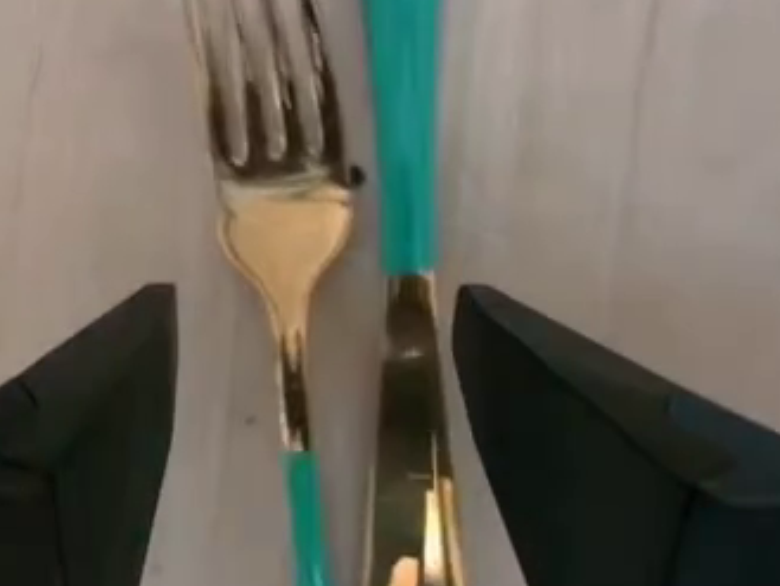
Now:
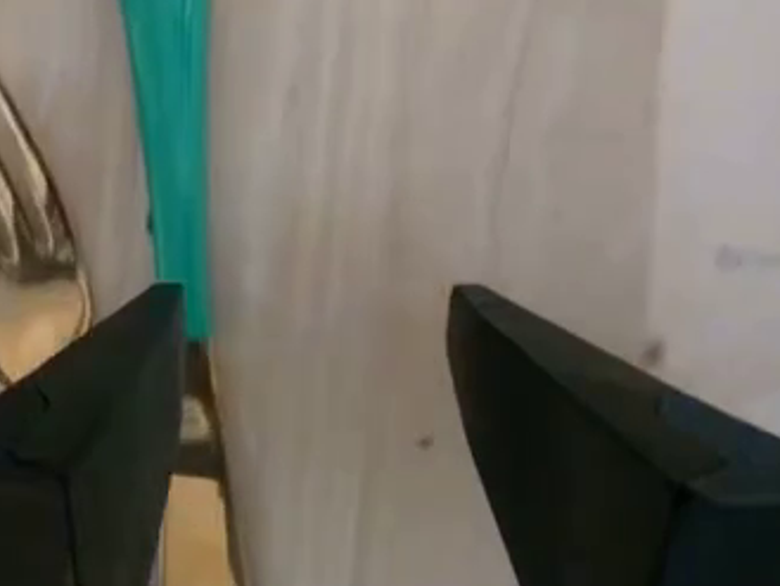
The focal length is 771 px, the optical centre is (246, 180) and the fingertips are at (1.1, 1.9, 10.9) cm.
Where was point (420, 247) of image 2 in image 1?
[559, 152]
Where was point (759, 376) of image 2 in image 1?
out of view
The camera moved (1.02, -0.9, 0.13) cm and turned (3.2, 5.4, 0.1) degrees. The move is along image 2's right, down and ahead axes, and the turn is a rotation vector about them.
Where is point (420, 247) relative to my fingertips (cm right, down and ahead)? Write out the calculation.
Match in image 1: (559, 152)
Lens distortion: small
Without the rotation = (559, 152) rotated by (-3.2, -5.4, -0.1) degrees = (477, 195)
Shift in x = 477 - 420 = 57 px
Pixels from centre = 477 - 246 = 231 px
Depth = (focal length * move right - pixels from centre * move ahead) / shift = (771 * 1.02 - 231 * 0.13) / 57 = (786.42 - 30.03) / 57 = 756.39 / 57 = 13.3 cm
Right of the camera = (x - centre x) * depth / focal length = (420 - 246) * 13.3 / 771 = 3.0 cm
Down from the camera = (y - centre y) * depth / focal length = (247 - 180) * 13.3 / 771 = 1.2 cm
From the fingertips = (right, down, depth) - fingertips = (3.0, 1.2, 13.3) - (1.1, 1.9, 10.9) = (1.9, -0.7, 2.4) cm
Would the fingertips close on that exact spot? no
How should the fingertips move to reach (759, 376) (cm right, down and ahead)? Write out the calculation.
Match in image 1: out of view, so can't triangulate
Estimated depth ≈ 12.9 cm
Right of the camera = (x - centre x) * depth / focal length = (759 - 246) * 12.9 / 771 = 8.6 cm
Down from the camera = (y - centre y) * depth / focal length = (376 - 180) * 12.9 / 771 = 3.3 cm
From the fingertips = (right, down, depth) - fingertips = (8.6, 3.3, 12.9) - (1.1, 1.9, 10.9) = (7.5, 1.4, 2.0) cm
Would the fingertips close on that exact spot? no
